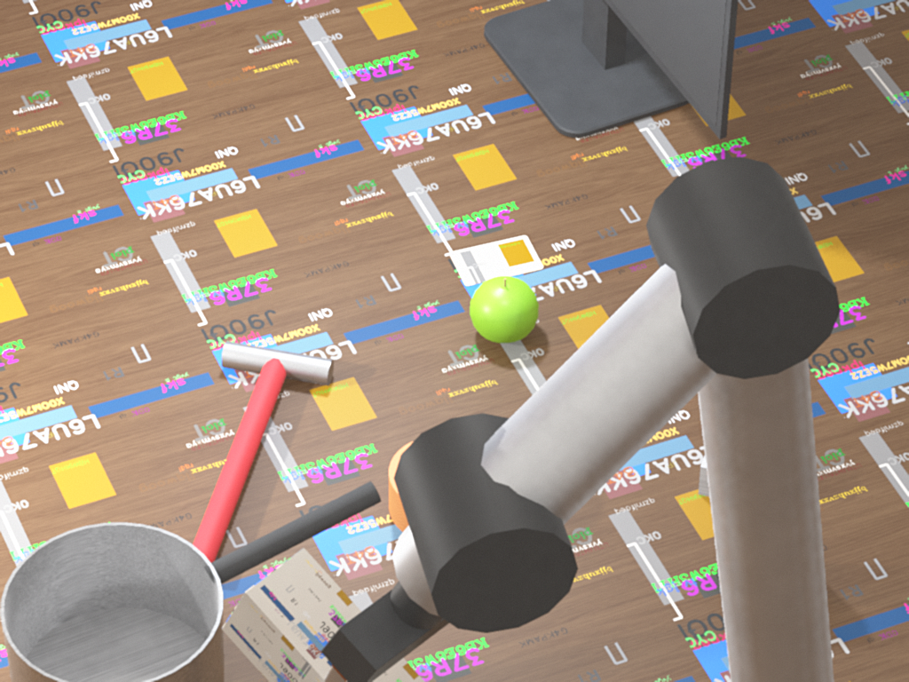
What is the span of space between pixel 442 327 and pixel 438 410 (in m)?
0.12

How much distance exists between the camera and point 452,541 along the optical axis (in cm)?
249.6

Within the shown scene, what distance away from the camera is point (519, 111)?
12.484 feet

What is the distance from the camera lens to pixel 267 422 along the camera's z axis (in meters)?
3.44

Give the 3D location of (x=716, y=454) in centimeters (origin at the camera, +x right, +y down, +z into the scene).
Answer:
(19.8, 8.5, 262.4)

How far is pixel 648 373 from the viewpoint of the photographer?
2495mm

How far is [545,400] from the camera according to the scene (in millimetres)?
2521

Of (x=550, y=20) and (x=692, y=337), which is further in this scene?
(x=550, y=20)

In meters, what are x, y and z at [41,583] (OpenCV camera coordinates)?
(-0.380, 0.224, 3.206)

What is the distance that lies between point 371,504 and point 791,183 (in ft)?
2.47

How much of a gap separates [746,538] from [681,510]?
703mm

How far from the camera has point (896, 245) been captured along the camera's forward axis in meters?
3.65

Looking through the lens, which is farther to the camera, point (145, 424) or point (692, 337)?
point (145, 424)

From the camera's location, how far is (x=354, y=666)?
2612mm

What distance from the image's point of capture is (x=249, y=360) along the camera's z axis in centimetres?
349.2

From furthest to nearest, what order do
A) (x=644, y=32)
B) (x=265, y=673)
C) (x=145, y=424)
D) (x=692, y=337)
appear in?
(x=644, y=32), (x=145, y=424), (x=265, y=673), (x=692, y=337)

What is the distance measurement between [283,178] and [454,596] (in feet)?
4.16

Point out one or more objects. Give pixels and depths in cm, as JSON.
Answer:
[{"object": "pot", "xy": [136, 599], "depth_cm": 326.8}, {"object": "card", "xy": [496, 260], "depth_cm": 363.1}]
